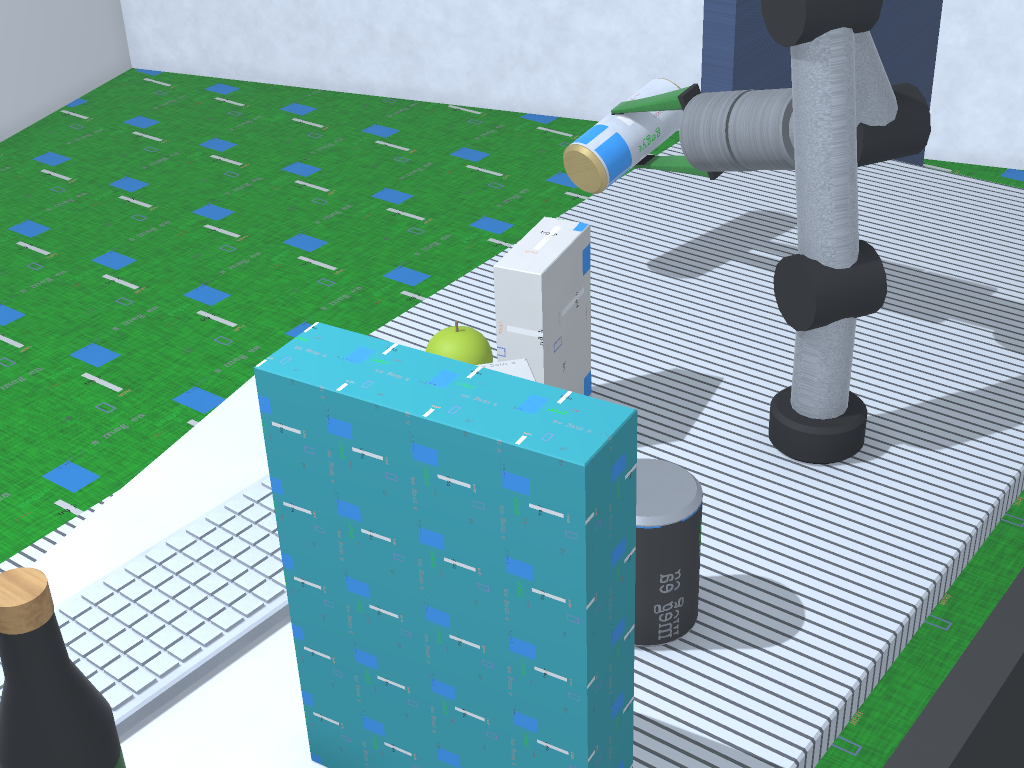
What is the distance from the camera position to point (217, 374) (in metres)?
2.967

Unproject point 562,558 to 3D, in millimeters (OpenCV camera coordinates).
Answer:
(25, 85, 715)

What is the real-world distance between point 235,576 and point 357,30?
338.1cm

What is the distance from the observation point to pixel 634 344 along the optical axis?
1345 millimetres

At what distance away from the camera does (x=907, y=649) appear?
220.6 centimetres

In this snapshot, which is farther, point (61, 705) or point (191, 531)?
point (191, 531)

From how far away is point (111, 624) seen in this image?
1.008m

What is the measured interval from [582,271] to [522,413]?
47.2 centimetres

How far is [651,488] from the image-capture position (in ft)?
3.164

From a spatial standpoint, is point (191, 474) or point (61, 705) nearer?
point (61, 705)

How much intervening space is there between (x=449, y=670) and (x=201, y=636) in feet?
0.857

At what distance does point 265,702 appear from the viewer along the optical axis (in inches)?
37.86

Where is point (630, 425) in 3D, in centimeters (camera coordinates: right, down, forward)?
(5.8, 2.0, 71.5)

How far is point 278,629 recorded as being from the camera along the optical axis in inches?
40.27

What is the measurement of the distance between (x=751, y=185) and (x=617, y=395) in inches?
18.43

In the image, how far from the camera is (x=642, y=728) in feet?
3.054

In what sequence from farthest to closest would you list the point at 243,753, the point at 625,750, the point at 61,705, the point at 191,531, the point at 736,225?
1. the point at 736,225
2. the point at 191,531
3. the point at 243,753
4. the point at 625,750
5. the point at 61,705
